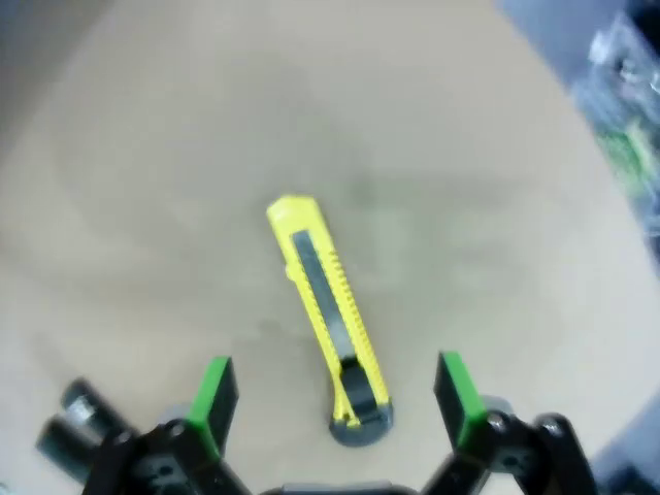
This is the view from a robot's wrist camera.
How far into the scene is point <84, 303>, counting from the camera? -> About 188 mm.
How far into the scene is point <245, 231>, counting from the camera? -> About 181 mm.
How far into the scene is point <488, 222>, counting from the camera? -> About 183 mm.
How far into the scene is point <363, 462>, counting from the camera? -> About 214 mm.
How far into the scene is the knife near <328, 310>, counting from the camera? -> About 184 mm.
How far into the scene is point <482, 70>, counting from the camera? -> About 166 mm.
